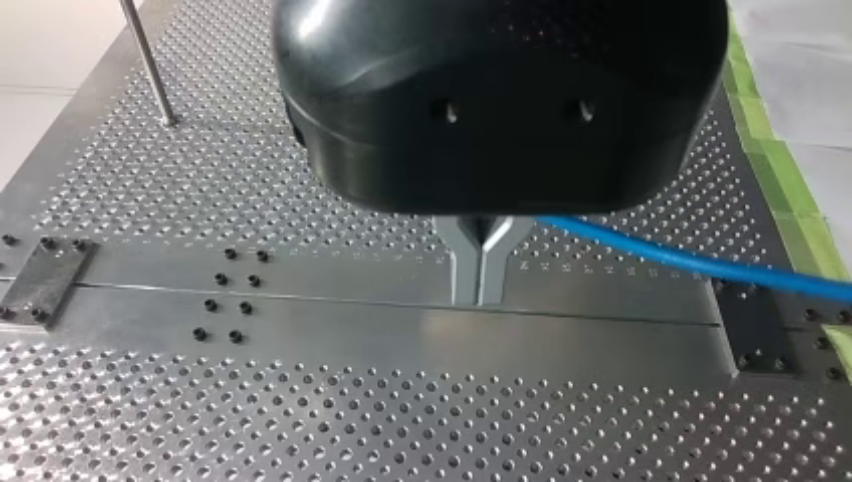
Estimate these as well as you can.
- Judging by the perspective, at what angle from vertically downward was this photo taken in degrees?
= 42
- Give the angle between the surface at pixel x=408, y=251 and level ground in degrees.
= 0
